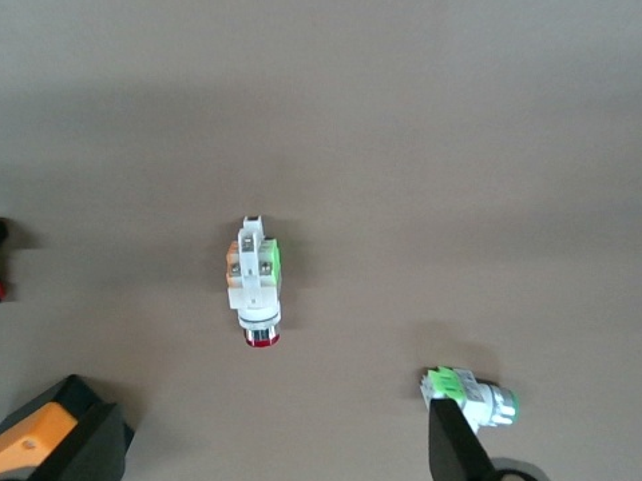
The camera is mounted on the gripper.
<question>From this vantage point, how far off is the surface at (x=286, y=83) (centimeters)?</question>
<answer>30.3 cm.</answer>
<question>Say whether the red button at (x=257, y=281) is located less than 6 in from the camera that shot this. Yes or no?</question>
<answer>No.</answer>
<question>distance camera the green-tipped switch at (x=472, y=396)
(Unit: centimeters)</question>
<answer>36.1 cm.</answer>
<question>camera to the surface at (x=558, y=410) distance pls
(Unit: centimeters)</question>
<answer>40.3 cm.</answer>
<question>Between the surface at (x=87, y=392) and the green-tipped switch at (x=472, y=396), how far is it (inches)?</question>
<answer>11.0 in.</answer>
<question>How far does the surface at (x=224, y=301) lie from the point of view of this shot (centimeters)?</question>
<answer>36.1 cm.</answer>
